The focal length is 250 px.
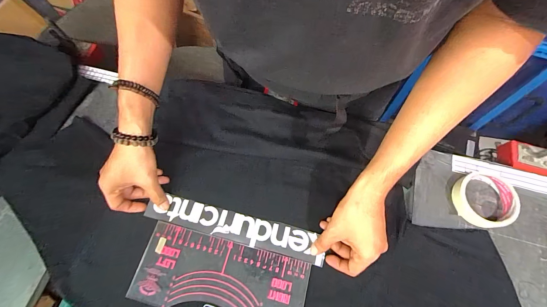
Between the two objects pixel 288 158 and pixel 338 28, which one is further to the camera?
pixel 288 158

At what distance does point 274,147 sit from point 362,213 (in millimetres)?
198

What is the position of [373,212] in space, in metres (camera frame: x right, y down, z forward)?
(0.132, 0.077, 0.334)

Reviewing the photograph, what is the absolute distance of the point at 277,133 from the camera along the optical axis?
1.559ft

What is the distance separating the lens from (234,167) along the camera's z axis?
1.501 ft

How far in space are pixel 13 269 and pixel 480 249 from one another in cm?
74.2

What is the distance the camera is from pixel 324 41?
23.9cm

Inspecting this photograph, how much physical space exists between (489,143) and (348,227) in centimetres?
140.3

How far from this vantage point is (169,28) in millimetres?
375

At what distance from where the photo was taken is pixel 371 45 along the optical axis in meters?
0.228

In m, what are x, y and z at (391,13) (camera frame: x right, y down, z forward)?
(0.090, -0.107, 0.194)

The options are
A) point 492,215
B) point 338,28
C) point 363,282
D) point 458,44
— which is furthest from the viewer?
point 492,215

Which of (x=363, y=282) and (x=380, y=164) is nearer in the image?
(x=380, y=164)

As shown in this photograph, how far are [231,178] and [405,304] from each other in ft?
1.104

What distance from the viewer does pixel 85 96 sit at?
21.05 inches

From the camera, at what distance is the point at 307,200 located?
431 millimetres

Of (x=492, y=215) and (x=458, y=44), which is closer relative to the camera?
(x=458, y=44)

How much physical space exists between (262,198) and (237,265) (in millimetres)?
113

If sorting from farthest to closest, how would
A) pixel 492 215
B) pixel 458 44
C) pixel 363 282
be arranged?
1. pixel 492 215
2. pixel 363 282
3. pixel 458 44

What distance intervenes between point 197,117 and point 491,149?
1.454 meters

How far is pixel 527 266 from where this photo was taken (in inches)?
15.61

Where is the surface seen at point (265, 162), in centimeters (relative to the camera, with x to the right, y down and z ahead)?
(-1.4, 1.7, 45.9)

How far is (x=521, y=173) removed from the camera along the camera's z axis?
18.05 inches
